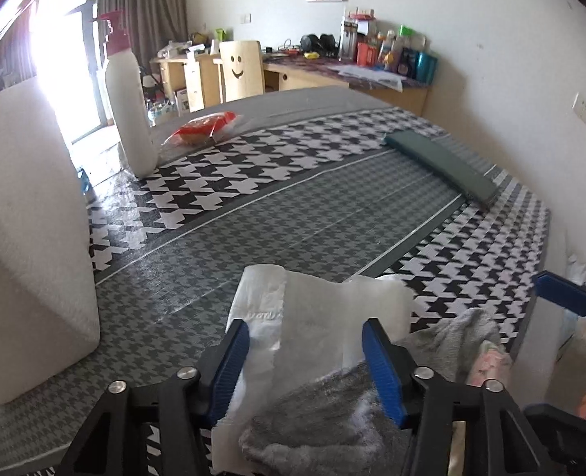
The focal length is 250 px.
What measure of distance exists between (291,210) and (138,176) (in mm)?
182

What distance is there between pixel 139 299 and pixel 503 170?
1.727 ft

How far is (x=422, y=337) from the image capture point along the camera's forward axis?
0.397 feet

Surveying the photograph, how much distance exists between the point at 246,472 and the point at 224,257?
0.13 meters

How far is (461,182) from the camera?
23.3 centimetres

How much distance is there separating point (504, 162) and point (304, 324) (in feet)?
3.69

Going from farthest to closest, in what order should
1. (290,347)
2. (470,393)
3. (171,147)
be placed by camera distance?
1. (171,147)
2. (290,347)
3. (470,393)

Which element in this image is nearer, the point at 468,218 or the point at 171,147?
the point at 468,218

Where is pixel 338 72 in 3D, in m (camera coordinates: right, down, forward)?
(0.135, -0.532, 0.671)

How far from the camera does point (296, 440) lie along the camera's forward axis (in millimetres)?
84

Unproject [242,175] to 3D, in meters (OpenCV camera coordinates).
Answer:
(-0.049, -0.061, 0.237)

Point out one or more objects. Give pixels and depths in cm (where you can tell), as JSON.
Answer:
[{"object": "dark flat case", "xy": [442, 166], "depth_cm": 25.3}, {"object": "red snack bag", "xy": [204, 127], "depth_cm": 27.4}, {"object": "white tissue", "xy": [322, 312], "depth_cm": 13.2}, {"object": "white pump bottle", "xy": [129, 108], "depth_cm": 18.6}, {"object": "houndstooth table", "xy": [262, 186], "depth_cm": 22.4}, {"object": "big white foam block", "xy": [25, 239]}]

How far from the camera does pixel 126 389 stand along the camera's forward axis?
0.06m

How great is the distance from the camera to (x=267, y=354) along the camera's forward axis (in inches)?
4.43

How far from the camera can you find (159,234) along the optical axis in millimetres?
184

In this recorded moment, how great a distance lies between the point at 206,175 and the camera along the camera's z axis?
23.8cm

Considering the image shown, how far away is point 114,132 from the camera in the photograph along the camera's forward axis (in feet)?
7.50

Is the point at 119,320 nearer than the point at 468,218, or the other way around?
the point at 119,320
